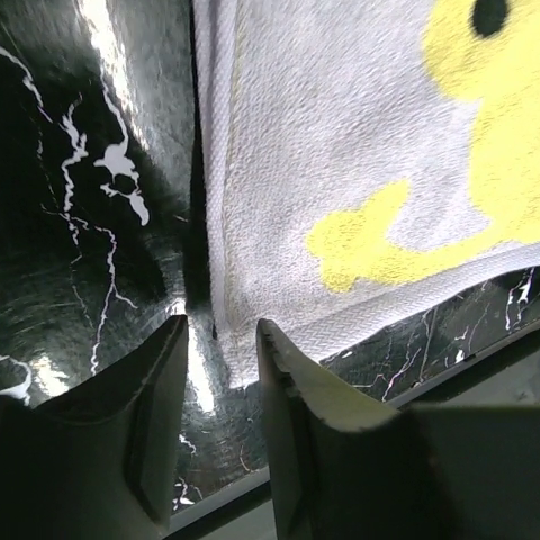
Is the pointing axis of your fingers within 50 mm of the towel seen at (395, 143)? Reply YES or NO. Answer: NO.
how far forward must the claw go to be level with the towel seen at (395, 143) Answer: 5.3 cm.
